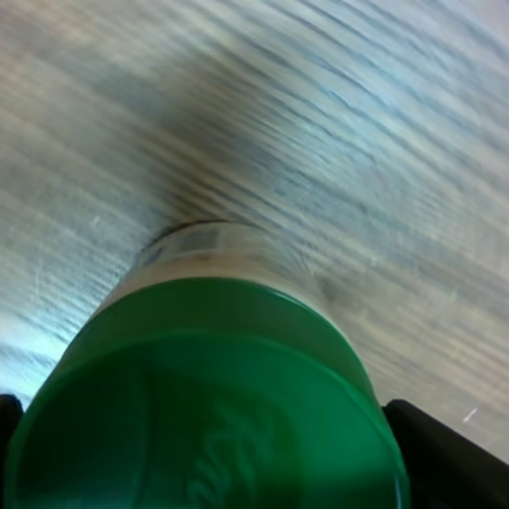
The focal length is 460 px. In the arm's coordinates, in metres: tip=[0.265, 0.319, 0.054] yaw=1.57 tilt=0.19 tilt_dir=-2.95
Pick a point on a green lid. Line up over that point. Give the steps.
Green lid: pixel (204, 407)
Going straight down, the gripper lands at: (212, 310)
Offset right in the picture ≈ 0.001 m
Offset up in the picture ≈ 0.020 m (measured parallel to the ground, though from here the point appears below the landing spot)
Picture right, in the arm's axes = (cos(yaw), sin(yaw)) = (cos(1.57), sin(1.57)) = (0.001, 1.000)
Picture up, in the arm's axes = (-sin(yaw), cos(yaw)) = (-1.000, 0.001)
Move = offset right · picture right + offset up · picture up = 0.001 · (0.001, 1.000) + 0.020 · (-1.000, 0.001) = (-0.020, 0.001) m
Target = tip + move = (0.265, 0.319) + (-0.020, 0.001) = (0.245, 0.320) m
Distance to move = √((-0.020)² + 0.001²) = 0.02002 m
Lined up before the move (within 0.02 m)? 0.02002 ≥ 0.02, so no
